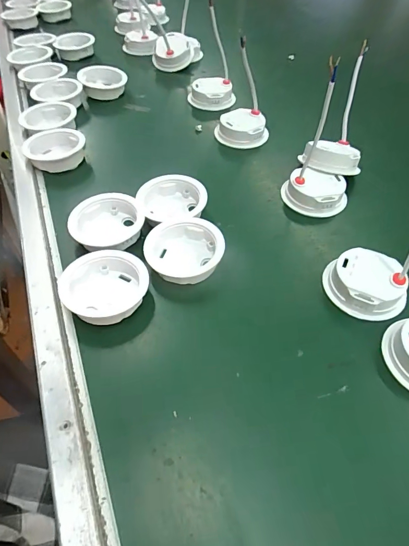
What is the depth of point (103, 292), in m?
0.307
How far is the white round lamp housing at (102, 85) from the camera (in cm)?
56.3
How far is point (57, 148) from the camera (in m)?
0.439
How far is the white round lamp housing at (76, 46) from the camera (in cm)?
64.6
